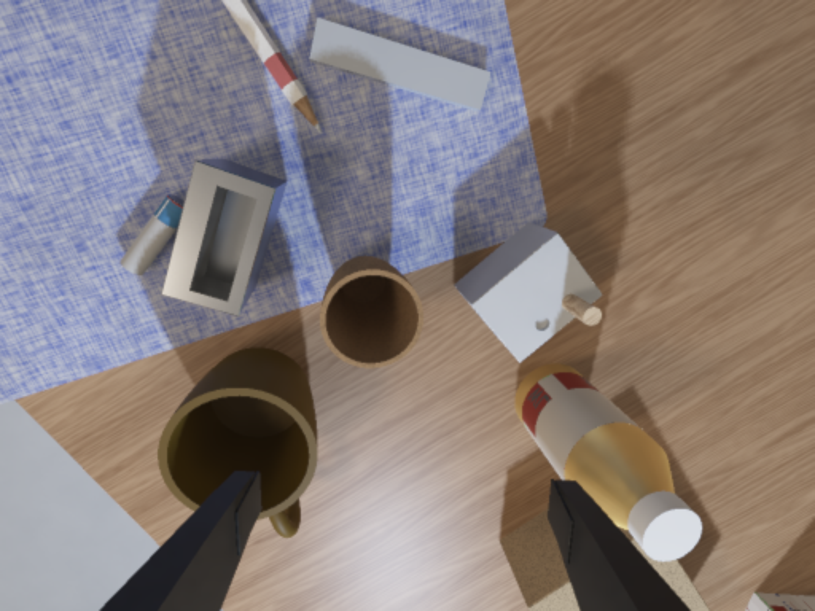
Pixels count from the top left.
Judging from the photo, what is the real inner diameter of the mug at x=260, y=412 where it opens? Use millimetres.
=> ~74 mm
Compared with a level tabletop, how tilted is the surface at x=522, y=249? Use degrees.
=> ~89 deg
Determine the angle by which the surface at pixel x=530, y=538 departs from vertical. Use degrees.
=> ~0 deg
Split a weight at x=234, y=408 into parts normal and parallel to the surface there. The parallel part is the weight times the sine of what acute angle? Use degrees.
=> ~0 deg
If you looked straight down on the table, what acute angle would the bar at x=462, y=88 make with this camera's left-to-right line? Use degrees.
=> ~14 deg
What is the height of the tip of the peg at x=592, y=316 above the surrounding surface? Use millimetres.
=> ~28 mm
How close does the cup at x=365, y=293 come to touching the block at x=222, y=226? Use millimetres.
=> ~38 mm
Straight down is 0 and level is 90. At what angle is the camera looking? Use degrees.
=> ~19 deg
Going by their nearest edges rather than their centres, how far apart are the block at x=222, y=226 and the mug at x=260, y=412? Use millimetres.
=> ~35 mm
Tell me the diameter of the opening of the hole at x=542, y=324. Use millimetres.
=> ~9 mm
